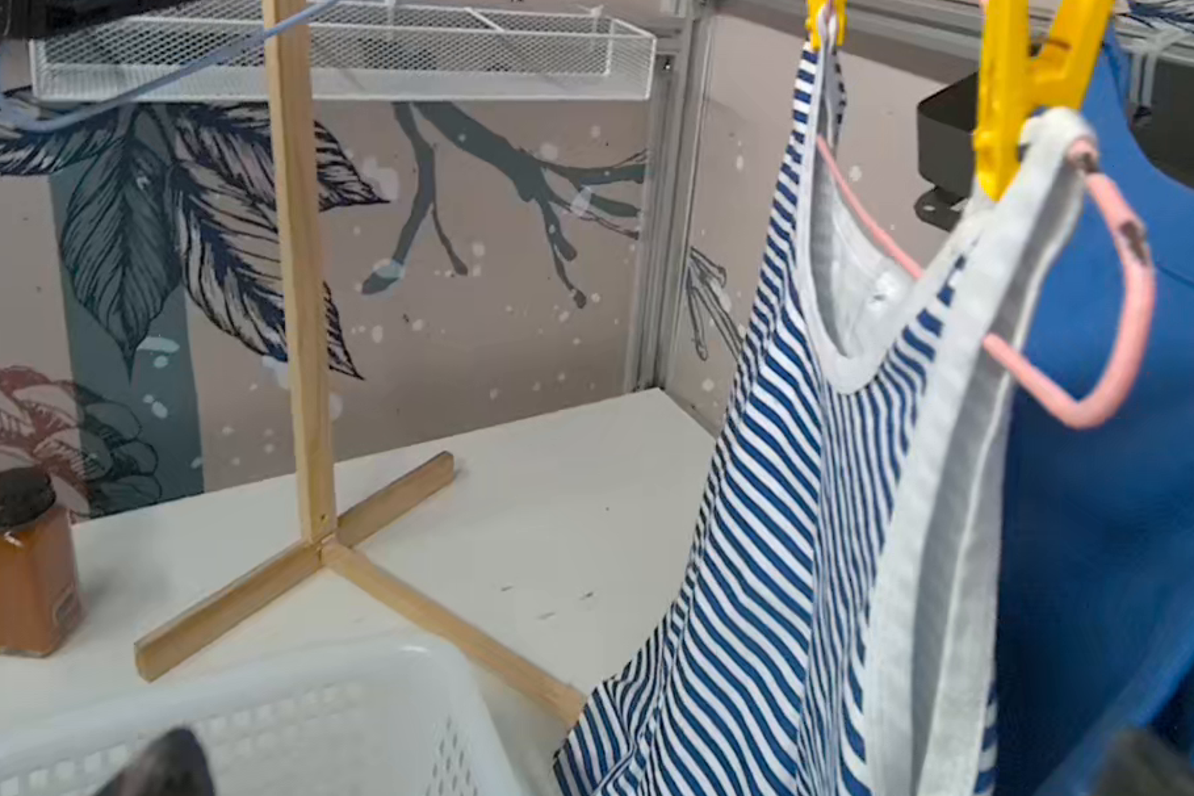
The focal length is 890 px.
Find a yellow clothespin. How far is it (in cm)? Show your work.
Position in the image: (1023, 83)
Endpoints: (982, 40), (1096, 62)
Size in the image = √((1096 − 982)² + (62 − 40)²) = 116 px
True size ≈ 2.3 cm
Depth = focal length × true size / size in the image = 890 × 2.3 / 116 = 17.6 cm
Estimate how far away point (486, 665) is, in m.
0.589
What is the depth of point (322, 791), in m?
0.457
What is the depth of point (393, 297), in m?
0.831
